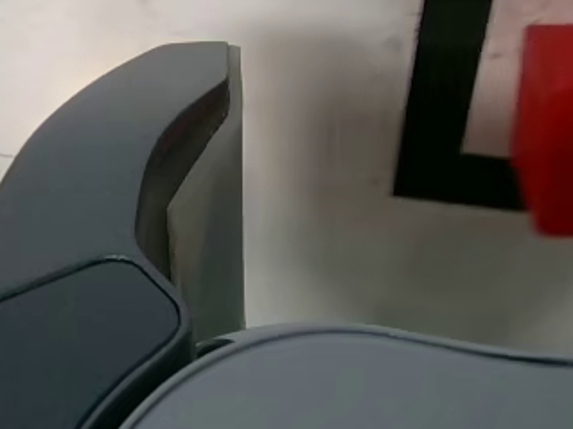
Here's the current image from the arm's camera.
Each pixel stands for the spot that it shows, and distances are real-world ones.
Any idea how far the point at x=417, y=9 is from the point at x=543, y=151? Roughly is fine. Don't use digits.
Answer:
five centimetres
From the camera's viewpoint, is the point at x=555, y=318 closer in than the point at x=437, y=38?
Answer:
no
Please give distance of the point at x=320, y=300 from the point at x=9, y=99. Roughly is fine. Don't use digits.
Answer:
twelve centimetres
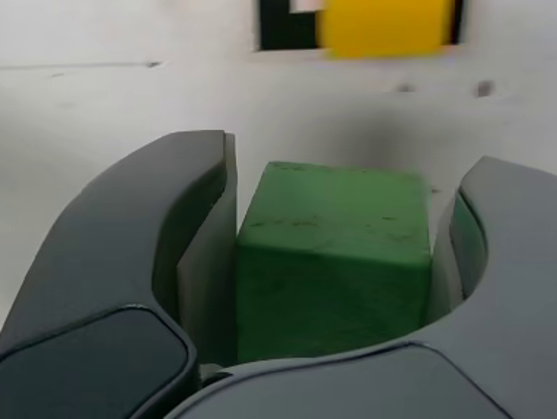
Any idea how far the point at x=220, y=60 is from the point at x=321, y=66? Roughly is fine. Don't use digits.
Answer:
five centimetres
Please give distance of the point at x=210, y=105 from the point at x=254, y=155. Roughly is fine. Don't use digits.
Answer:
four centimetres
